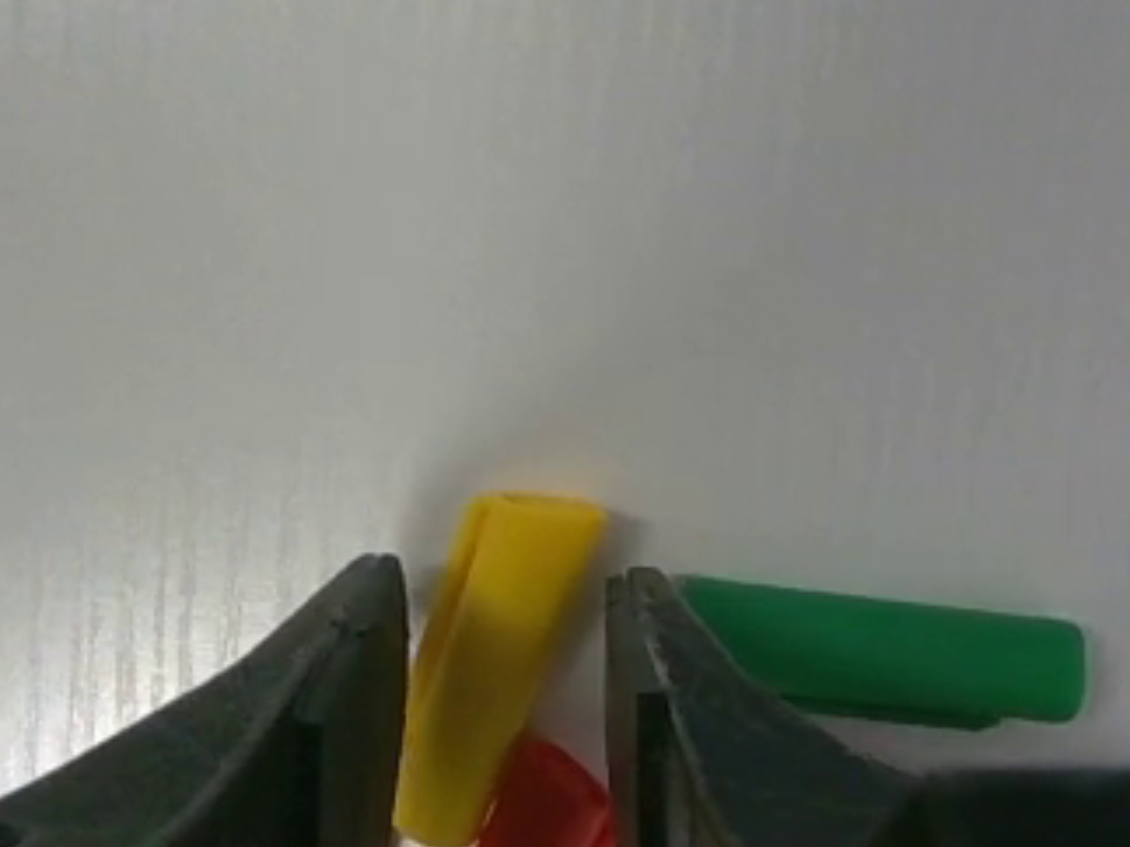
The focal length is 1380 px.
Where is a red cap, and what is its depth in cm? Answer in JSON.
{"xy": [551, 834], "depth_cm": 15.2}
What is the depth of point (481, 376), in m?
0.150
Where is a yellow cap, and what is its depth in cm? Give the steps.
Pixel: (519, 558)
Opposite edges: (410, 835), (544, 497)
Span in the image = sqrt((544 - 410)^2 + (835 - 497)^2) = 364 px
Physical span: about 4.0 cm
Depth = focal length * physical span / span in the image = 1380 * 4.0 / 364 = 15.2 cm
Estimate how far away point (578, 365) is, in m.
0.149
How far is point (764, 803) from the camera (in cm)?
8.1
